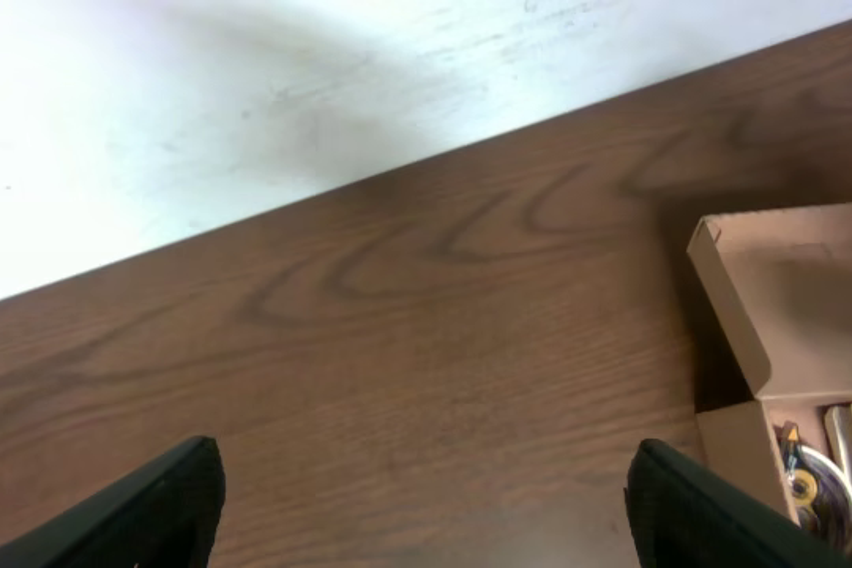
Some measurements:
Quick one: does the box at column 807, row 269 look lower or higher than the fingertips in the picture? Higher.
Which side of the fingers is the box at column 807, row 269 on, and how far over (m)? Right by 0.303 m.
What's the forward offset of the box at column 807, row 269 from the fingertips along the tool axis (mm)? Approx. 292 mm.
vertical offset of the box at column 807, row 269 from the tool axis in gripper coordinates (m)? Down by 0.092 m.
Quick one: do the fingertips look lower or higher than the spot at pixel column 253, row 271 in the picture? Lower.
